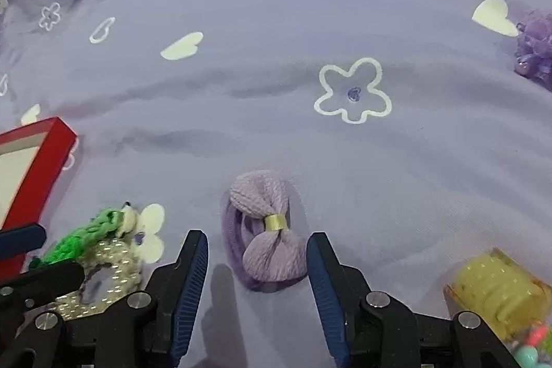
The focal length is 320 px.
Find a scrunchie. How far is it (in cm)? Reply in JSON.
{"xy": [273, 256], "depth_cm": 12.6}
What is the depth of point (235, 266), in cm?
13.9
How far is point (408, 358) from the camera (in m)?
0.05
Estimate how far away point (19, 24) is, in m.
0.37
